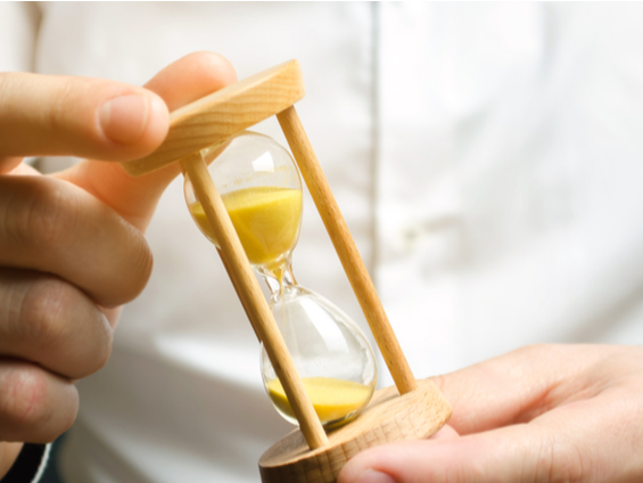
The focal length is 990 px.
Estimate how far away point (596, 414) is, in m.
0.240
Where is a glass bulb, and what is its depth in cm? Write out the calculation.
Location: (291, 303)
Endpoints: (230, 139), (346, 419)
Size in pixels = √((346 − 230)² + (419 − 139)²) = 303 px
Actual size ≈ 7.9 cm
Distance from the camera = focal length × actual size / size in pixels = 990 × 7.9 / 303 = 25.8 cm
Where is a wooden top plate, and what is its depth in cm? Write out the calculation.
Location: (224, 114)
Endpoints: (126, 169), (299, 73)
Size in pixels = √((299 − 126)² + (169 − 73)²) = 198 px
Actual size ≈ 4.6 cm
Distance from the camera = focal length × actual size / size in pixels = 990 × 4.6 / 198 = 23.0 cm
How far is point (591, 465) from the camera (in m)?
0.232
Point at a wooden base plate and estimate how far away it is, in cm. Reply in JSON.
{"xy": [351, 440], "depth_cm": 23.2}
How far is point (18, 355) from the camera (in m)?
0.261
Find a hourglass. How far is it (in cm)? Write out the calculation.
Location: (294, 313)
Endpoints: (219, 91), (359, 450)
Size in pixels = √((359 − 219)² + (450 − 91)²) = 385 px
Actual size ≈ 9.6 cm
Distance from the camera = focal length × actual size / size in pixels = 990 × 9.6 / 385 = 24.7 cm
